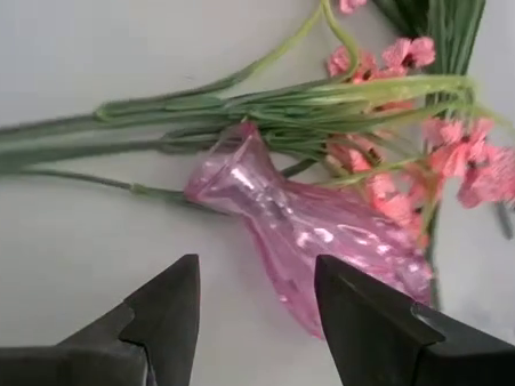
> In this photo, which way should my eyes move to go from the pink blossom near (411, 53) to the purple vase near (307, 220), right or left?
Left
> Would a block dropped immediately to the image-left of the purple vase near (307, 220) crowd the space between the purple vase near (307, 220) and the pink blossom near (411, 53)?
No
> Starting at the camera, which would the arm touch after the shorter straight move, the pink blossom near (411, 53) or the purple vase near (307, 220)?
The purple vase
